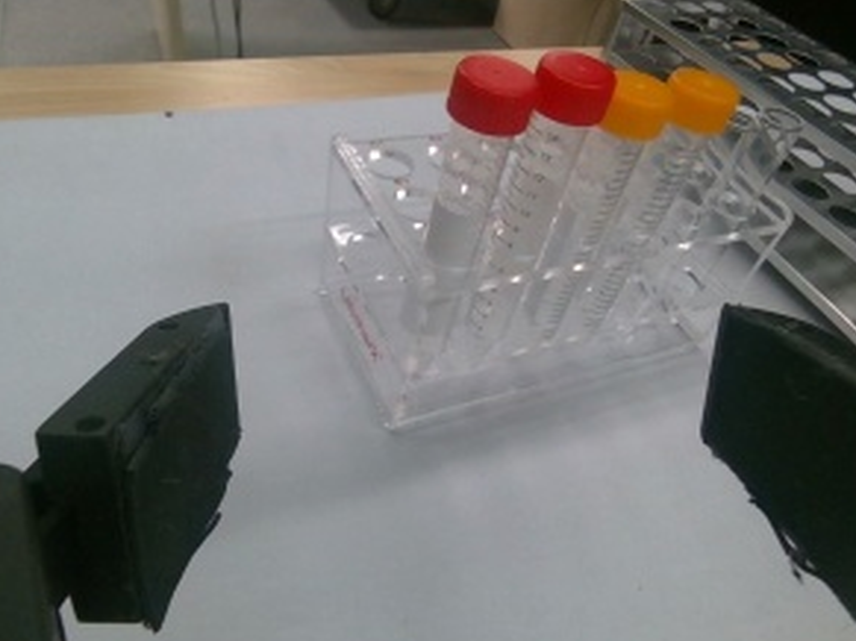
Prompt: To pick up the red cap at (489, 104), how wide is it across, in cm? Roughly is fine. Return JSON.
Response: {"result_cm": 2}

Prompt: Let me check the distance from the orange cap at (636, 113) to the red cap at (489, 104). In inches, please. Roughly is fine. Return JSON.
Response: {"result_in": 2}

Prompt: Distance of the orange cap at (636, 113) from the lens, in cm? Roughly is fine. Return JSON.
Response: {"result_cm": 17}

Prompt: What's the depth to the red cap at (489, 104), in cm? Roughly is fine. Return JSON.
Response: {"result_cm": 15}

